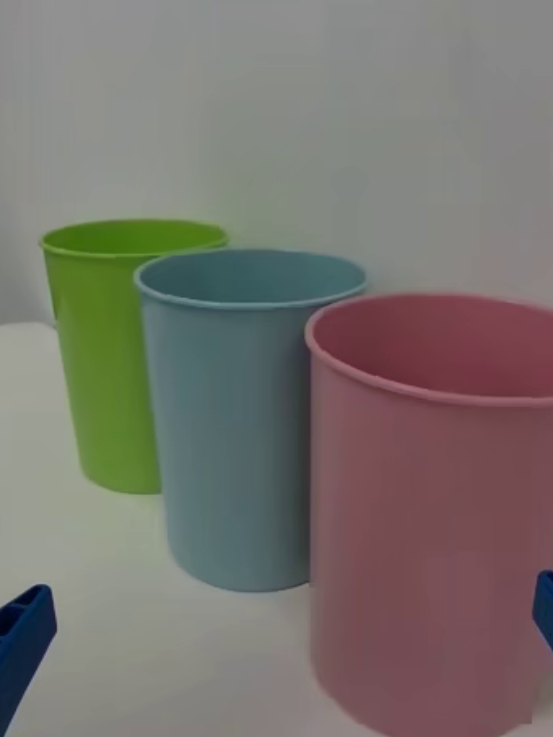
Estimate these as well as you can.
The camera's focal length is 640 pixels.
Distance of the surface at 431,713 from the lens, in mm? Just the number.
334

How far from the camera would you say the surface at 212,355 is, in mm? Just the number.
393

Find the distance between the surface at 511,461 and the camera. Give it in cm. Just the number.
26.8

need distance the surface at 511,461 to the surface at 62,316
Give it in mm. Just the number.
400

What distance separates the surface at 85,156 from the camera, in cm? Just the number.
79.7

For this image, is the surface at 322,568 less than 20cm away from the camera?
Nope.

